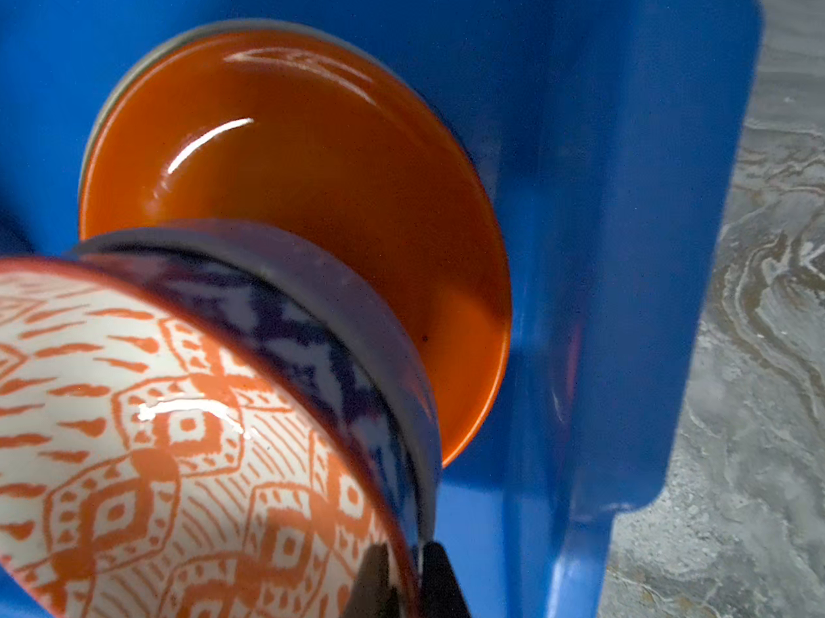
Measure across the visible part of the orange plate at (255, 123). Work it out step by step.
Physical size ≈ 13.7 cm
Edges: (121, 82), (511, 324)
Apparent size = √((511 - 121)² + (324 - 82)²) = 459 px
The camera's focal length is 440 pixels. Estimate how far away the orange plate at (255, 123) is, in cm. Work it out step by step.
Depth = focal length · physical size / apparent size = 440 · 13.7 / 459 = 13.1 cm
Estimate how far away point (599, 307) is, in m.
0.081
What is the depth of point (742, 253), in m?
0.159
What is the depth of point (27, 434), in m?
0.114
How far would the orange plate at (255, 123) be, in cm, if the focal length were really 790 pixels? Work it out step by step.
Depth = focal length · physical size / apparent size = 790 · 13.7 / 459 = 23.6 cm
